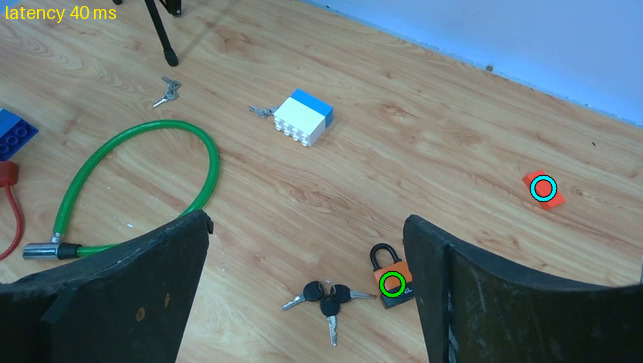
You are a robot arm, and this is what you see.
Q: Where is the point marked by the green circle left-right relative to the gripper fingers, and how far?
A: Right: 9.0 cm
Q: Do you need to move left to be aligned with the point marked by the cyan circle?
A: No
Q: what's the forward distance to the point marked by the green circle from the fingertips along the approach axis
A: About 6.3 cm
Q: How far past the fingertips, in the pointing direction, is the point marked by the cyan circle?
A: About 18.3 cm
